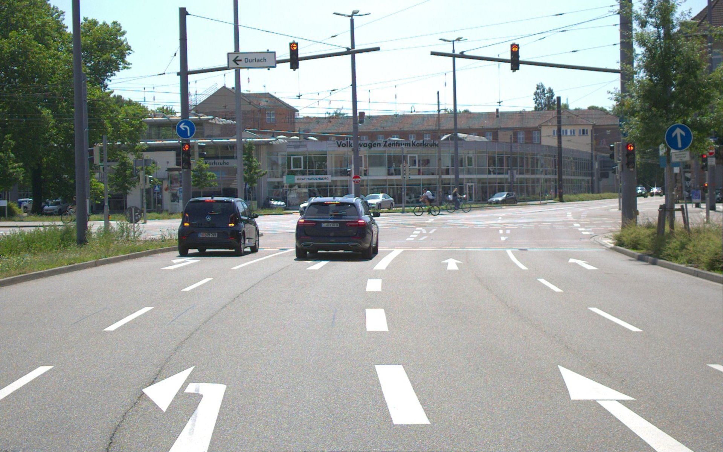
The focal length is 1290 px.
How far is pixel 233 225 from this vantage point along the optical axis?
105ft

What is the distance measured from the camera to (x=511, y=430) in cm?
866

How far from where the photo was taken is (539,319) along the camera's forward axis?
16.4 metres

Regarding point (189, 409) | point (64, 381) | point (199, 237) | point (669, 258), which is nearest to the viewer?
point (189, 409)

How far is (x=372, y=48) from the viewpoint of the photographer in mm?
40161

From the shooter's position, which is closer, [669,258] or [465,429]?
[465,429]

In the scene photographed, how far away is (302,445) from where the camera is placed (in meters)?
8.11

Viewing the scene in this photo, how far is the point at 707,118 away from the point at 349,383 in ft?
74.1

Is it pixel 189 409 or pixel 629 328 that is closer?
pixel 189 409

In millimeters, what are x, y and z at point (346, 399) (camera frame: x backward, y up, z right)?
(-9847, -1345, -94)

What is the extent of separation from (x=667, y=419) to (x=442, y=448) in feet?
6.53

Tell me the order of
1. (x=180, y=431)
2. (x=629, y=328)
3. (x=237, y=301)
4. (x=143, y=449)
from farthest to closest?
(x=237, y=301)
(x=629, y=328)
(x=180, y=431)
(x=143, y=449)

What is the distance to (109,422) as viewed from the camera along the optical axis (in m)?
8.80

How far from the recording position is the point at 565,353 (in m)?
12.9

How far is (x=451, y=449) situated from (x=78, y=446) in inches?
91.4

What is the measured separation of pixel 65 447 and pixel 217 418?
52.0 inches

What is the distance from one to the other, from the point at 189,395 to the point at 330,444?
2225 mm

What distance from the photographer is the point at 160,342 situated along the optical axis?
44.8 ft

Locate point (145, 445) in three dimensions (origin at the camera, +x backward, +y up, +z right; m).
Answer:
(-8.10, -1.40, -1.34)

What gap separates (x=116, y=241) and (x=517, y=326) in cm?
1787

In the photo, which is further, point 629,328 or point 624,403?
point 629,328

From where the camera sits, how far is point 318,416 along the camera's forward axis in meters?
9.15

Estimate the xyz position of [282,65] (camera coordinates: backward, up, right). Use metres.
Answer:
(-39.85, 4.78, -2.37)
